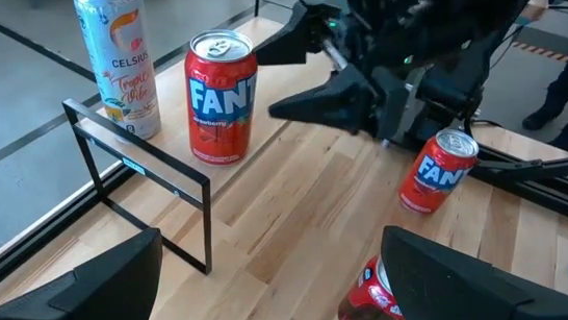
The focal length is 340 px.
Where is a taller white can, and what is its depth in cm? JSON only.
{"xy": [110, 15], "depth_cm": 27.4}
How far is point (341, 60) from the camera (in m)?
0.314
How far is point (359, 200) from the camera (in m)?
0.537
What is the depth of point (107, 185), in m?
0.506
